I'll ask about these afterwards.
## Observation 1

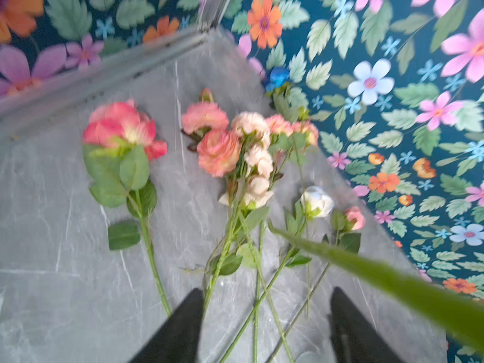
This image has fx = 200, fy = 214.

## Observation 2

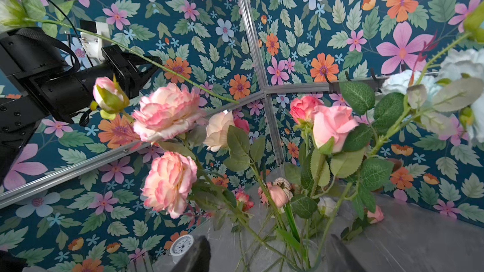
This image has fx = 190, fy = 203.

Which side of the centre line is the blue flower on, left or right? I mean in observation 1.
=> right
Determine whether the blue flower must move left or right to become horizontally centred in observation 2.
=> right
